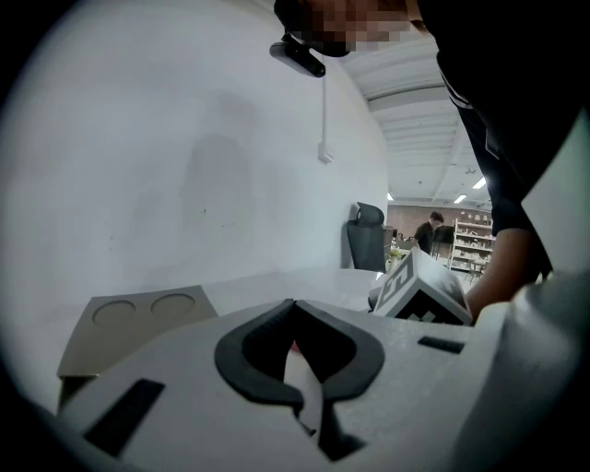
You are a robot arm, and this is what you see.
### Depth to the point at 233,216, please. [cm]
40.4 cm

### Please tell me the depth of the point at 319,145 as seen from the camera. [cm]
64.7 cm

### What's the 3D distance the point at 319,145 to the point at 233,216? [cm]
57.2 cm

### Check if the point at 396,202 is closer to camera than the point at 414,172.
no

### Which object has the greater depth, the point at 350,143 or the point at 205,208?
the point at 350,143

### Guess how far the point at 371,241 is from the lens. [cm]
100.7 cm

